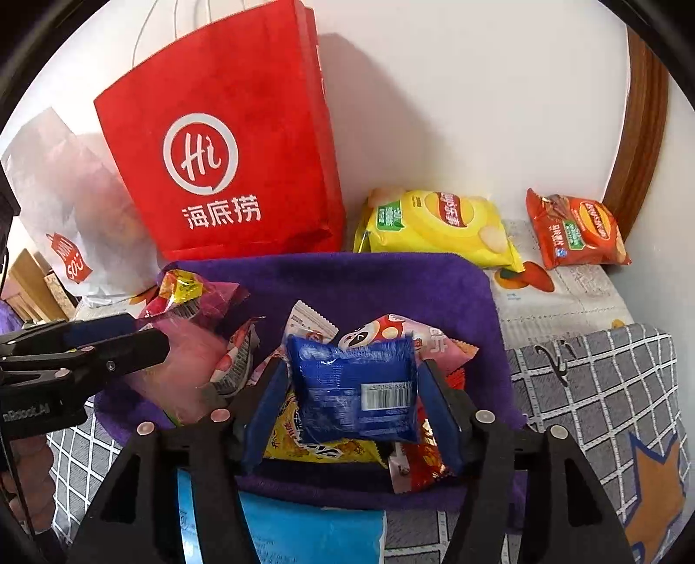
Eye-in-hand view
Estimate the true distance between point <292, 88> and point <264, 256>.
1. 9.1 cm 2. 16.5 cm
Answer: 2.
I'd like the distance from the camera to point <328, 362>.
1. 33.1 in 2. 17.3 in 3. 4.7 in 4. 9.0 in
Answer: 3.
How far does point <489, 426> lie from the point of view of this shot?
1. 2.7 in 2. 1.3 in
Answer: 1.
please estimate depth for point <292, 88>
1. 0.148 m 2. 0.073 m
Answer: 1.
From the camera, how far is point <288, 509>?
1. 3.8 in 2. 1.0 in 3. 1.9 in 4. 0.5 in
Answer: 1.
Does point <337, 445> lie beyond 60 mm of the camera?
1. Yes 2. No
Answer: 1.
